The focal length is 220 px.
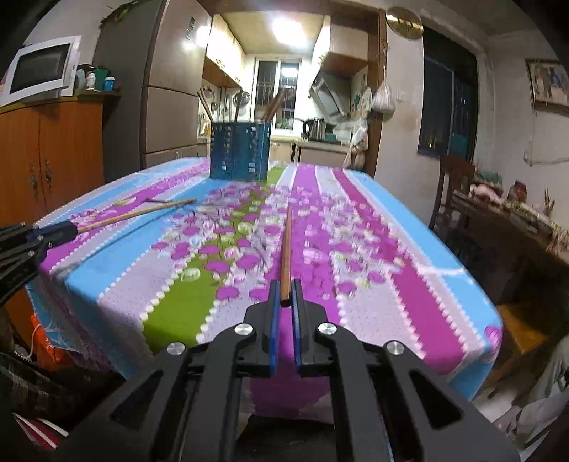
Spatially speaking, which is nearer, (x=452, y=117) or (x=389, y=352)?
(x=389, y=352)

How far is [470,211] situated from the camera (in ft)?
2.37

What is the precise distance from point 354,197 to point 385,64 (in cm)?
150.8

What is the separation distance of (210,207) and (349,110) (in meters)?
2.39

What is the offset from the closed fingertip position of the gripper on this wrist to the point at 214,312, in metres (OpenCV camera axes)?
(-0.054, 0.021, 0.019)

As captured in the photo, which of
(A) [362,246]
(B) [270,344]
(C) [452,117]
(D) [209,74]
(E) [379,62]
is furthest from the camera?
(D) [209,74]

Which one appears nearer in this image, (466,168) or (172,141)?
(172,141)

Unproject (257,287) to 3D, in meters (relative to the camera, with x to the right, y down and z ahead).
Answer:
(-0.024, 0.044, 0.180)

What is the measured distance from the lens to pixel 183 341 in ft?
0.40

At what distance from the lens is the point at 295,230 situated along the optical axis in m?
0.28

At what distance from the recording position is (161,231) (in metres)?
0.25

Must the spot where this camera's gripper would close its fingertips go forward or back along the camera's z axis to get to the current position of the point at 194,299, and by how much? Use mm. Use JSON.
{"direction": "forward", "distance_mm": 28}

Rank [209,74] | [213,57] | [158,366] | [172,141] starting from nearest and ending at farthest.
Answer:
[158,366], [172,141], [213,57], [209,74]

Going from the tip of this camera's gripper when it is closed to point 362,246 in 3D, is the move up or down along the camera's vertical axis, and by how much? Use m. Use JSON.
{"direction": "up", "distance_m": 0.023}

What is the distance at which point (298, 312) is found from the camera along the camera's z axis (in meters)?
0.09

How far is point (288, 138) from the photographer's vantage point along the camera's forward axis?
3.09 metres

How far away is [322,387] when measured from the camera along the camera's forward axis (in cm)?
11.9

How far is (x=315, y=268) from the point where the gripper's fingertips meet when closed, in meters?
0.09

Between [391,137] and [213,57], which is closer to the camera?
[391,137]

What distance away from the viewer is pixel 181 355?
0.06m

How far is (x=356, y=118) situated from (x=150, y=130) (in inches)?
73.66

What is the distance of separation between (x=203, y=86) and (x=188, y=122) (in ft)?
6.05

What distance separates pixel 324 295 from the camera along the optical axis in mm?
177

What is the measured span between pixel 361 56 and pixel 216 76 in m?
1.89

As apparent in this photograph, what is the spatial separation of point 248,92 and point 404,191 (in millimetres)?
3015

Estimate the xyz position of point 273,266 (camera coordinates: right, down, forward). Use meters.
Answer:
(-0.012, 0.030, 0.209)

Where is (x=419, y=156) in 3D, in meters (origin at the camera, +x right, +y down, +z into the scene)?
(1.102, -0.644, 1.468)
